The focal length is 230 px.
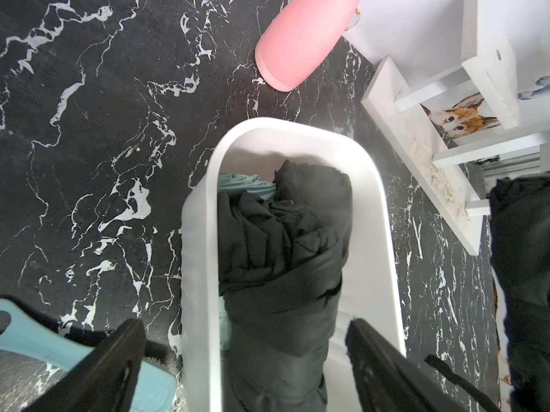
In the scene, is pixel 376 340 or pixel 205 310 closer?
pixel 376 340

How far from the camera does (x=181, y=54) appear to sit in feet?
0.855

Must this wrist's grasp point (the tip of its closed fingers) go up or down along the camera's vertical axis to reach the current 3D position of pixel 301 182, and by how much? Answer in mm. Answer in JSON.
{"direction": "up", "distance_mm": 65}

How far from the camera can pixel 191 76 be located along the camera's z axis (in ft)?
0.869

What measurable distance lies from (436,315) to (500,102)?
363 millimetres

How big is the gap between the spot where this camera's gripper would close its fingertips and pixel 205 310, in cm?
3.7

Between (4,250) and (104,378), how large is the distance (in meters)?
0.184

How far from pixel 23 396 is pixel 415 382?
0.846 ft

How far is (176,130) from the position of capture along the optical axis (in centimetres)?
24.6

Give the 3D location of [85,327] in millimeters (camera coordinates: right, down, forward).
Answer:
(-162, 97, 180)

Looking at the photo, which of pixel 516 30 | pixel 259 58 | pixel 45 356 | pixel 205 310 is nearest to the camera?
pixel 205 310

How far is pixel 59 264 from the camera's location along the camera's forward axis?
0.573ft

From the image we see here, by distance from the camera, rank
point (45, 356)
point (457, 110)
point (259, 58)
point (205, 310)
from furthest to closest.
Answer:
point (457, 110) > point (259, 58) > point (45, 356) > point (205, 310)

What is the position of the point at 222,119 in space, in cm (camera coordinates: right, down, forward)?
(-6.7, -10.1, 28.1)

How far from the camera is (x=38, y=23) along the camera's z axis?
7.23 inches

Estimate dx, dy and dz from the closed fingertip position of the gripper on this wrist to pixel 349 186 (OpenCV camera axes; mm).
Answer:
(70, -63, 98)

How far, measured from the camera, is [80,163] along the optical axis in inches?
7.52

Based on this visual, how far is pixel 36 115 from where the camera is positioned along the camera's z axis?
176 millimetres

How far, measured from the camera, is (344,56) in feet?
1.461

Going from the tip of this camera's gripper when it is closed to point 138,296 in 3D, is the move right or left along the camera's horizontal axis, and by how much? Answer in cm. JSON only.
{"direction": "left", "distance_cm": 11.8}

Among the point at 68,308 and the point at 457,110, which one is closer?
the point at 68,308

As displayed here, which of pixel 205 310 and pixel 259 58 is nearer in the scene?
pixel 205 310

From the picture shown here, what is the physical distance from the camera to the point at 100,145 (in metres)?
0.202

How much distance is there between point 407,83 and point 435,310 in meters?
0.459

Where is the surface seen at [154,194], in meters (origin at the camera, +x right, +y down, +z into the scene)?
(-0.125, -0.011, 0.224)

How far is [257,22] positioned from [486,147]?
465mm
